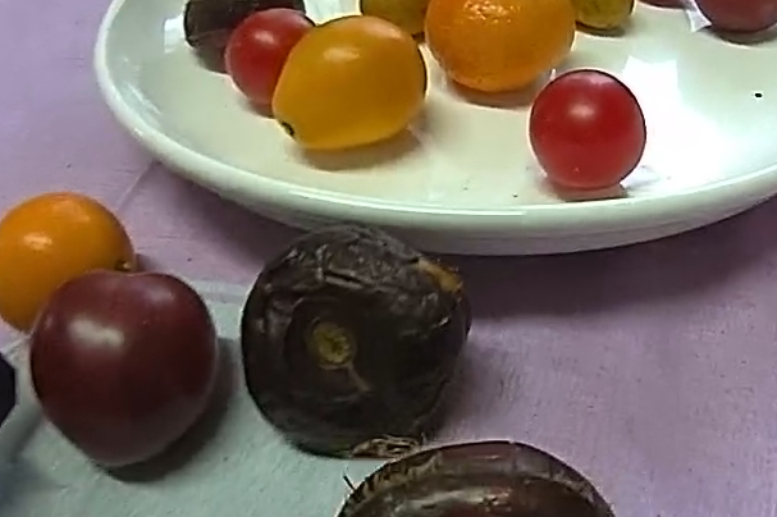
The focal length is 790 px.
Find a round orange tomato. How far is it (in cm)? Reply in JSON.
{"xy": [49, 237], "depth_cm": 16.5}
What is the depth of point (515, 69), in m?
0.21
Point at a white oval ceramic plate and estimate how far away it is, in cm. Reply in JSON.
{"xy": [745, 122], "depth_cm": 22.3}
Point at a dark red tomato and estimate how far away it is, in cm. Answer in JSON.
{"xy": [589, 133], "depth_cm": 18.4}
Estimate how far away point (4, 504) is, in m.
0.15
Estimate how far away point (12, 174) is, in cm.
23.0
